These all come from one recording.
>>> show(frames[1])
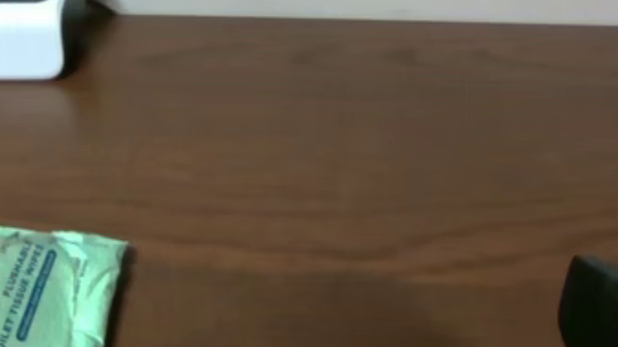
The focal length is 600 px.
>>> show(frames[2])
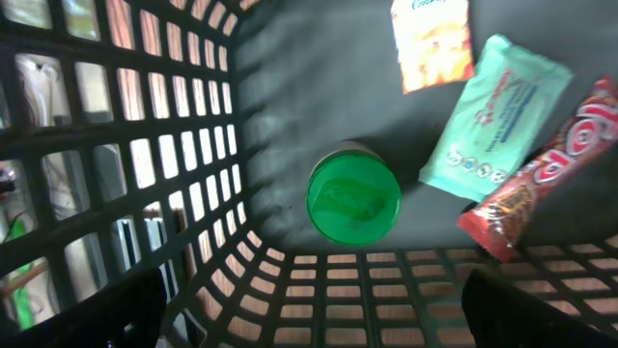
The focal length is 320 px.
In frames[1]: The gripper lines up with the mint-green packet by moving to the left.
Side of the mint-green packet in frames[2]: right.
